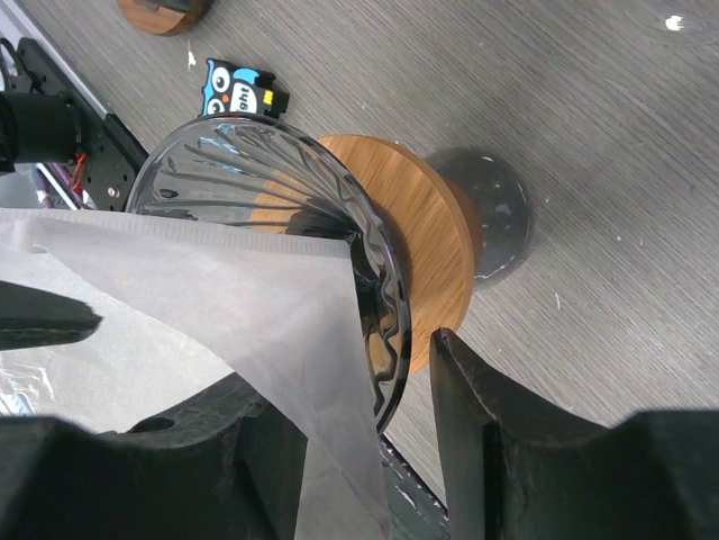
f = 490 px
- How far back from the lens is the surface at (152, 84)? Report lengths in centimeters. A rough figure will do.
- It's 43 centimeters away.
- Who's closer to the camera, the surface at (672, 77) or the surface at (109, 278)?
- the surface at (109, 278)
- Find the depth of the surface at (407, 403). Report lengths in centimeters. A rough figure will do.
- I'd estimate 36 centimeters.
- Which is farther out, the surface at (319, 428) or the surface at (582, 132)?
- The surface at (582, 132) sits farther back.
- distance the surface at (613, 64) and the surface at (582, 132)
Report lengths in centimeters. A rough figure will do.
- Roughly 4 centimeters.
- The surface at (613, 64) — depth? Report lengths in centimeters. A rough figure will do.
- That's 25 centimeters.
